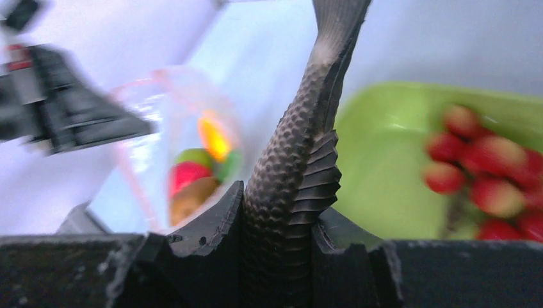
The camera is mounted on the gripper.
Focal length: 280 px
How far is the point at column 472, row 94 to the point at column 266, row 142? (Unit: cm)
The distance is about 32.5 cm.
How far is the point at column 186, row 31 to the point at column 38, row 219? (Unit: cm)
The distance is about 63.1 cm.
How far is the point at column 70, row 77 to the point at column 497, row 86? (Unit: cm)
The distance is about 52.5 cm.
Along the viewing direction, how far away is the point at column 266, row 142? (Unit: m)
The camera is 0.525 m from the point at column 266, row 142.
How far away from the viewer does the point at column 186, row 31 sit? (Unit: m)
Its depth is about 0.824 m.
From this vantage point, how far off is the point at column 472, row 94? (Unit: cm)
About 32.2 cm.
